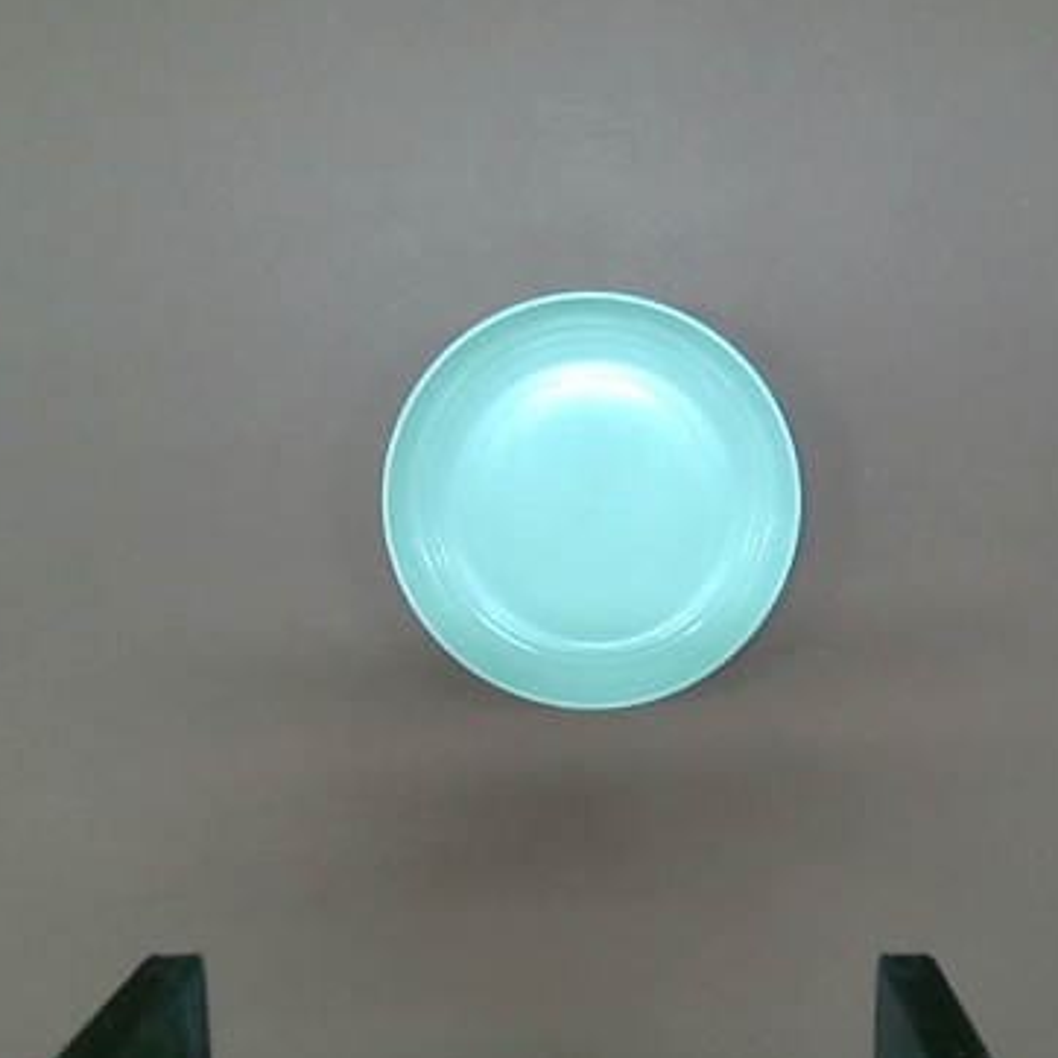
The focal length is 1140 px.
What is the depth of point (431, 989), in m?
0.591
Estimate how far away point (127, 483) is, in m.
0.556
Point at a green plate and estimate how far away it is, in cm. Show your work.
Pixel: (588, 498)
Edges: (381, 501), (802, 501)
Span in pixels = 802 - 381 = 421 px
Real span: about 19.8 cm
Depth = focal length * real span / span in pixels = 1140 * 19.8 / 421 = 53.6 cm
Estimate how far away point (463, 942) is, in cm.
58.8
